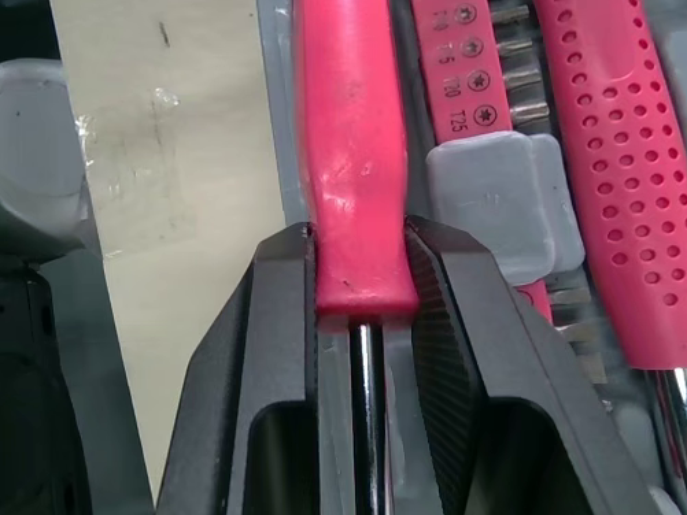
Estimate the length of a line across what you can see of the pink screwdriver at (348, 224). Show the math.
True span ≈ 1.6 cm
Opposite edges: (311, 227), (403, 221)
Span in pixels = √((403 - 311)² + (227 - 221)²) = 92 px
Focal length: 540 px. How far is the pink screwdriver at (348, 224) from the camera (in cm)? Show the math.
Distance = focal length × true span / span in pixels = 540 × 1.6 / 92 = 9.4 cm
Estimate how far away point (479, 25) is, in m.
0.118
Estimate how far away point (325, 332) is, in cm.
9.0
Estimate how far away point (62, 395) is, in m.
0.237
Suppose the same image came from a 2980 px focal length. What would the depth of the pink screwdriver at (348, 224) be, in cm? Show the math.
Distance = focal length × true span / span in pixels = 2980 × 1.6 / 92 = 51.8 cm
